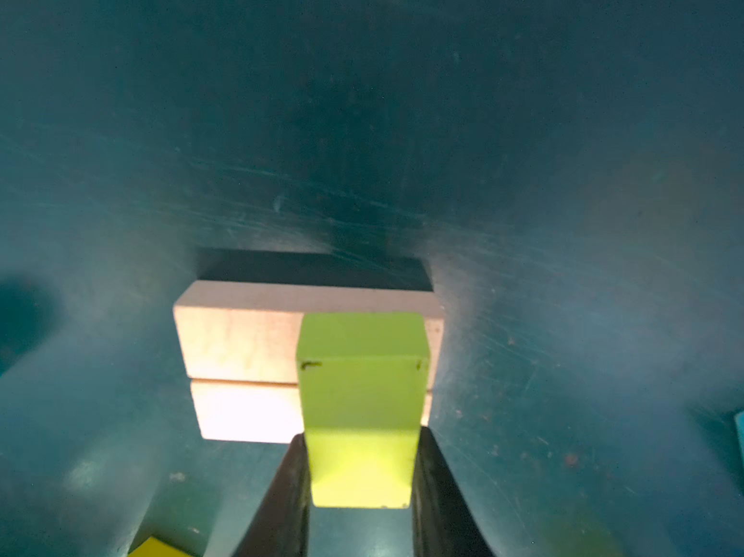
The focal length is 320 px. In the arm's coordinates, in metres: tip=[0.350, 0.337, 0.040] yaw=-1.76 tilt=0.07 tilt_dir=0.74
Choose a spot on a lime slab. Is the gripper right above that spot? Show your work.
Lime slab: pixel (361, 398)
Going straight down, the gripper lands at: (346, 448)
Error right in the picture ~ 0.005 m
Error up in the picture ~ 0.028 m
Picture right, in the arm's axes = (cos(yaw), sin(yaw)) = (cos(-1.76), sin(-1.76)) = (-0.188, -0.982)
Picture up, in the arm's axes = (-sin(yaw), cos(yaw)) = (0.982, -0.188)
Move = error right * picture right + error up * picture up = 0.005 * (-0.188, -0.982) + 0.028 * (0.982, -0.188) = (0.027, -0.010) m
Target = tip + move = (0.350, 0.337) + (0.027, -0.010) = (0.377, 0.327) m
Length of the move = sqrt(0.027**2 + (-0.010)**2) = 0.029 m
Lined up (within 0.02 m)? 0.029 >= 0.02, so no
